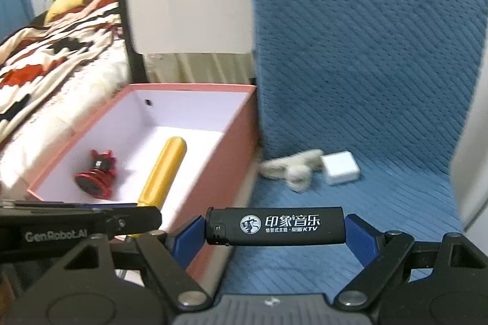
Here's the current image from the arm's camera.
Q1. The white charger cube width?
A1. 2.4 inches

